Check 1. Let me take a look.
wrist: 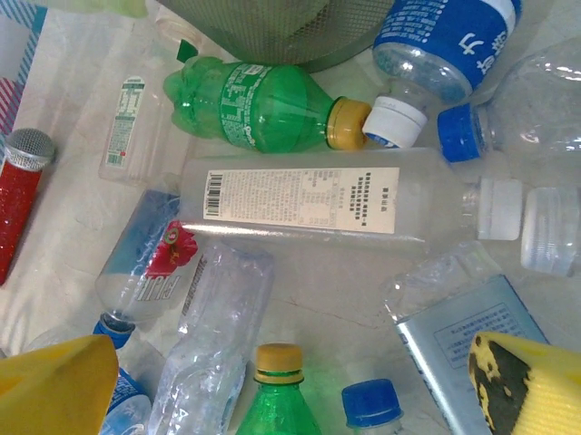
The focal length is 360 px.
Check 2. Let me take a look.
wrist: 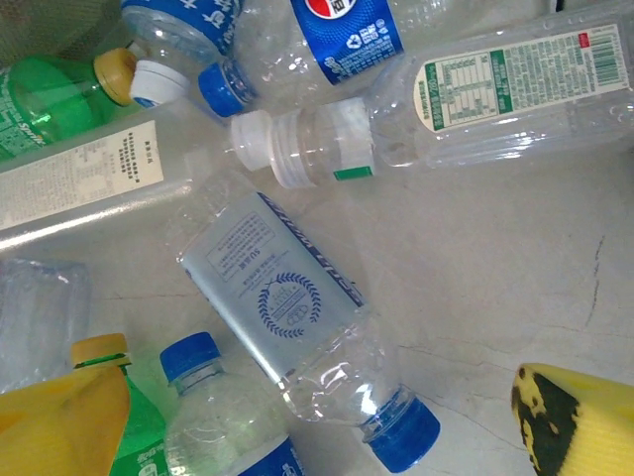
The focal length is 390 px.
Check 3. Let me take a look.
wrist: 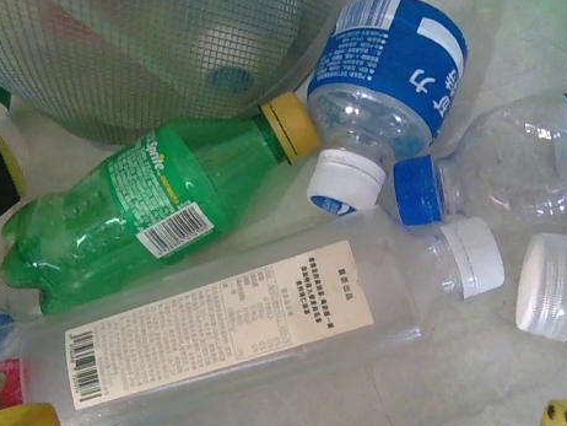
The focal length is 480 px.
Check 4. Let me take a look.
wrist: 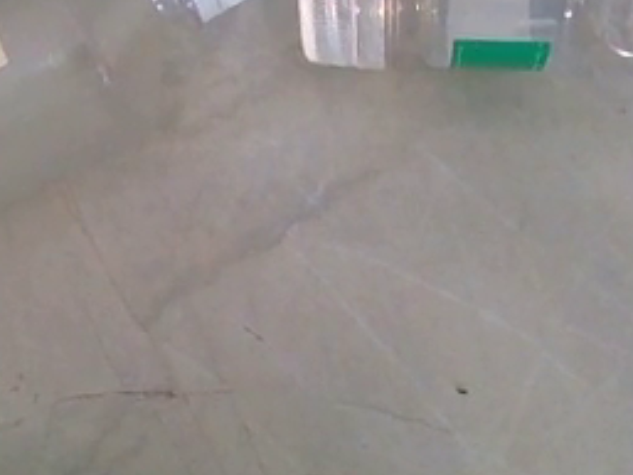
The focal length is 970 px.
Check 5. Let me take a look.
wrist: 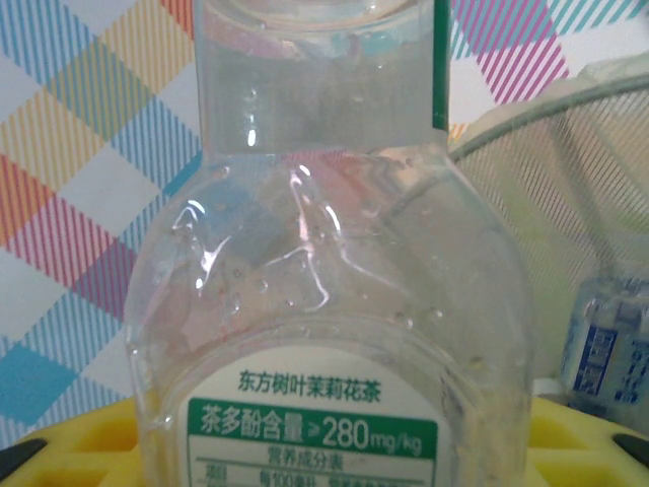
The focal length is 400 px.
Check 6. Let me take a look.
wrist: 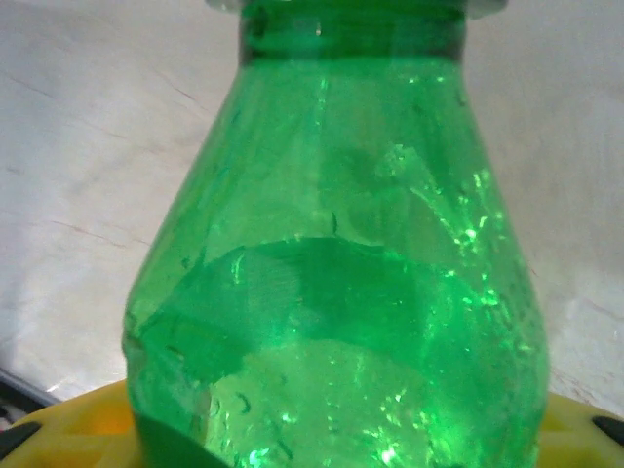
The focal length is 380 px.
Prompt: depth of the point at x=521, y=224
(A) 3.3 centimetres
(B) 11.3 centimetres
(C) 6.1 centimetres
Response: (B)

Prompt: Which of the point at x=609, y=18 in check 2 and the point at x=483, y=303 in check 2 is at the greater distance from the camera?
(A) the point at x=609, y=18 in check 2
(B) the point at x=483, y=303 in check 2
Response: (B)

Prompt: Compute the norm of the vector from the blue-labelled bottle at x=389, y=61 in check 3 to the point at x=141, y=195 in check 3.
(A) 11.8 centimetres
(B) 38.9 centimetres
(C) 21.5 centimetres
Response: (A)

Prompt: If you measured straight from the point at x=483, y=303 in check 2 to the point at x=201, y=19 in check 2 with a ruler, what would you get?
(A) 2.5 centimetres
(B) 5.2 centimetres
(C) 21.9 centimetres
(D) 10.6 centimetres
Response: (C)

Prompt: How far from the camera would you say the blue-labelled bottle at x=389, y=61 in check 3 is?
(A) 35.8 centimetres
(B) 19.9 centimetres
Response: (B)

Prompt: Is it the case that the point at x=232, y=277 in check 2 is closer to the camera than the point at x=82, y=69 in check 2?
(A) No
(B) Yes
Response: (B)

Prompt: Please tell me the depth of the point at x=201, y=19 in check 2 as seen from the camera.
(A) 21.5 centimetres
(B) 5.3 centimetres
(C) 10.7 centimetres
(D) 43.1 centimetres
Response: (A)

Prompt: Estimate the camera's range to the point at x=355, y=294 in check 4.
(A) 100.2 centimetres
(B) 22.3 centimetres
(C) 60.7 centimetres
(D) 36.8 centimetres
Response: (B)

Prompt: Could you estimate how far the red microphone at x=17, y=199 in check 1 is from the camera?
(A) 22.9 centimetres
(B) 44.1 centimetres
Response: (B)

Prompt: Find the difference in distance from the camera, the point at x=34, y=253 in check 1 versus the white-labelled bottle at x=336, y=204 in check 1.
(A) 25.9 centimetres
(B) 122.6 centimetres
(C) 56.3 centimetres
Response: (A)

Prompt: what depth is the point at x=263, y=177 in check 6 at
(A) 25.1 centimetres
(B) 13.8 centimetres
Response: (B)

